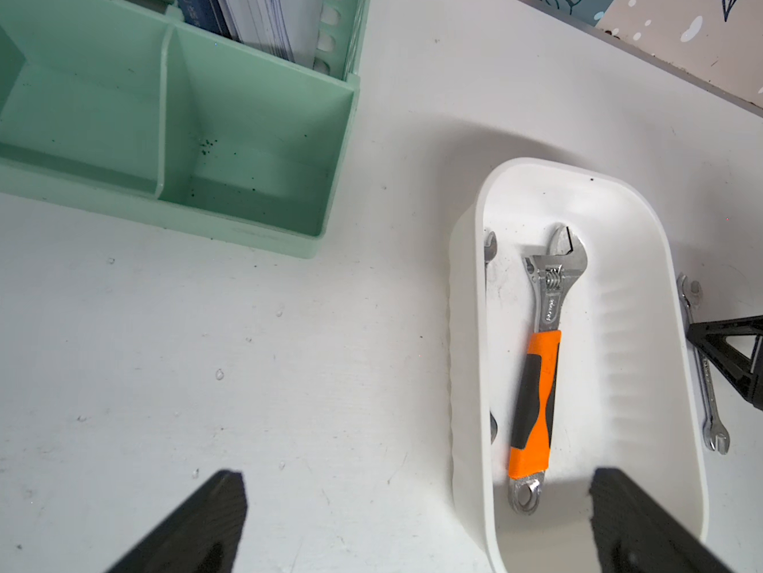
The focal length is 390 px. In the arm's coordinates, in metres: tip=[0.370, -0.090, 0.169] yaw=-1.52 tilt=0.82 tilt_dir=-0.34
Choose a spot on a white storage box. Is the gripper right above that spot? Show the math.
White storage box: pixel (633, 346)
Spot straight below the gripper: (321, 424)
Gap right in the image: about 0.226 m
Gap up in the image: about 0.049 m
Image right, in the arm's axes = (cos(yaw), sin(yaw)) = (cos(-1.52), sin(-1.52)) = (0.051, -0.999)
Image up, in the arm's axes = (-sin(yaw), cos(yaw)) = (0.999, 0.051)
Move = gap right * image right + gap up * image up = 0.226 * (0.051, -0.999) + 0.049 * (0.999, 0.051) = (0.060, -0.223) m
New position = tip + move = (0.370, -0.090) + (0.060, -0.223) = (0.430, -0.313) m
Length of the move = sqrt(0.060^2 + (-0.223)^2) = 0.231 m
Lined up (within 0.02 m)? 0.231 >= 0.02, so no
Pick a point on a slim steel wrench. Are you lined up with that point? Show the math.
Slim steel wrench: pixel (711, 400)
Spot straight below the gripper: (321, 424)
Gap right in the image: about 0.357 m
Gap up in the image: about 0.008 m
Image right, in the arm's axes = (cos(yaw), sin(yaw)) = (cos(-1.52), sin(-1.52)) = (0.051, -0.999)
Image up, in the arm's axes = (-sin(yaw), cos(yaw)) = (0.999, 0.051)
Move = gap right * image right + gap up * image up = 0.357 * (0.051, -0.999) + 0.008 * (0.999, 0.051) = (0.026, -0.356) m
New position = tip + move = (0.370, -0.090) + (0.026, -0.356) = (0.396, -0.446) m
Length of the move = sqrt(0.026^2 + (-0.356)^2) = 0.357 m
Lined up (within 0.02 m)? 0.357 >= 0.02, so no
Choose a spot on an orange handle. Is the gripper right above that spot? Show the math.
Orange handle: pixel (539, 383)
Spot straight below the gripper: (321, 424)
Gap right in the image: about 0.153 m
Gap up in the image: about 0.023 m
Image right, in the arm's axes = (cos(yaw), sin(yaw)) = (cos(-1.52), sin(-1.52)) = (0.051, -0.999)
Image up, in the arm's axes = (-sin(yaw), cos(yaw)) = (0.999, 0.051)
Move = gap right * image right + gap up * image up = 0.153 * (0.051, -0.999) + 0.023 * (0.999, 0.051) = (0.031, -0.152) m
New position = tip + move = (0.370, -0.090) + (0.031, -0.152) = (0.401, -0.242) m
Length of the move = sqrt(0.031^2 + (-0.152)^2) = 0.155 m
Lined up (within 0.02 m)? 0.155 >= 0.02, so no
